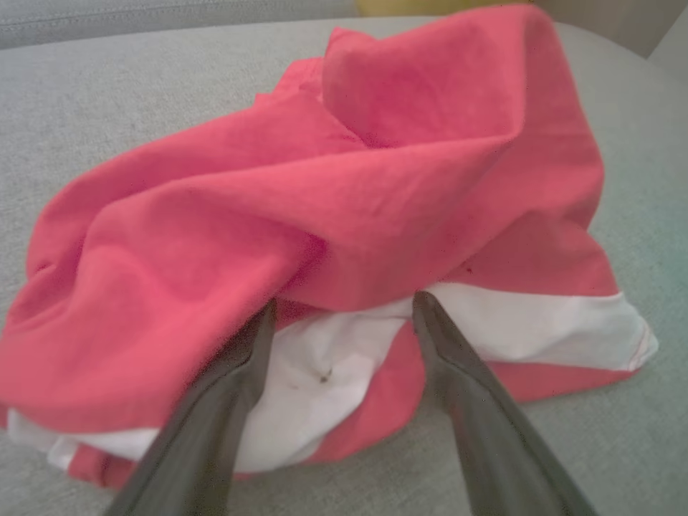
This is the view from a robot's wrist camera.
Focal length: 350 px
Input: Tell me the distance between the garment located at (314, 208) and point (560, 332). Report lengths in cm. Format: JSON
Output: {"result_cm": 10.3}
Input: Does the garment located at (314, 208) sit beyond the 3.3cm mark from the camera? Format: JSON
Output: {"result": true}
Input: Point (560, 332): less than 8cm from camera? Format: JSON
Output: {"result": false}
